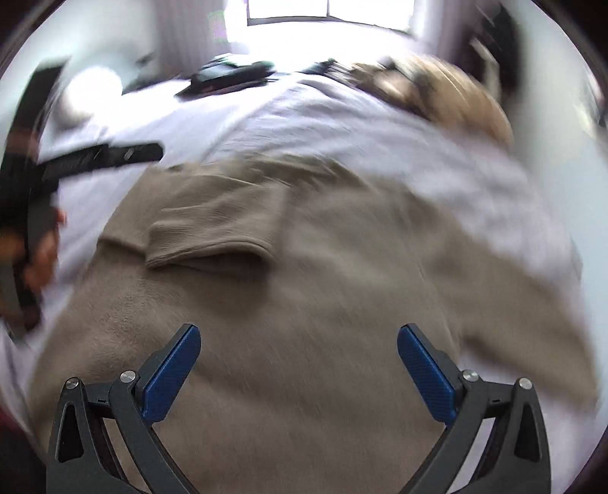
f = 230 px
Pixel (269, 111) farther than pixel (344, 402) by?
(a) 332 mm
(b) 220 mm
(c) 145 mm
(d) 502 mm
a

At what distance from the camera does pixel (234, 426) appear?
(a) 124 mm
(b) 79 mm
a

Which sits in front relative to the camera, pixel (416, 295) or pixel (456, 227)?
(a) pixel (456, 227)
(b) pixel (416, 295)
b

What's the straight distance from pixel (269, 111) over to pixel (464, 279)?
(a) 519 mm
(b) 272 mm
a

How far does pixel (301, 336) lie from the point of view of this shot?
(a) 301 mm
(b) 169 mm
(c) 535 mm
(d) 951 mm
b

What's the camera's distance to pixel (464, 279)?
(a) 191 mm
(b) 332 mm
a

